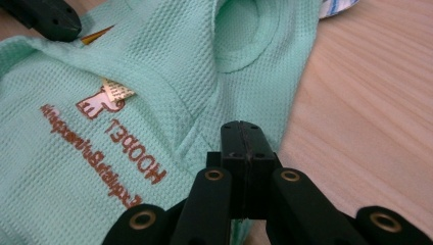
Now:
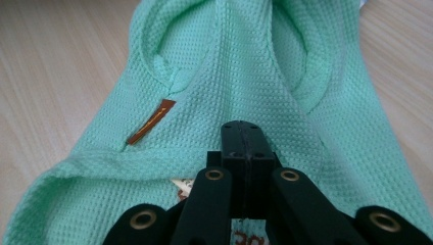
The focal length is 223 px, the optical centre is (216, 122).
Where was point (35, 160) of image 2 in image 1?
out of view
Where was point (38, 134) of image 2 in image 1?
out of view
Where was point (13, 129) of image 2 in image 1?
out of view
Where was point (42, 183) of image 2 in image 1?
out of view
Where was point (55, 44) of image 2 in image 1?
out of view
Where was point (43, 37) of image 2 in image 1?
out of view
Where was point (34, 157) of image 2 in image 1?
out of view
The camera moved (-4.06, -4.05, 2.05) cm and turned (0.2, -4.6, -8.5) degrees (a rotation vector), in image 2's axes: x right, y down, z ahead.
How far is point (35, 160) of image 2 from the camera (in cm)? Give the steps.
Match in image 1: out of view, so can't triangulate
Depth by eye ~ 12.4 cm
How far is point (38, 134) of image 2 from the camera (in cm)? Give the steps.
Match in image 1: out of view, so can't triangulate
Depth by eye ~ 13.1 cm
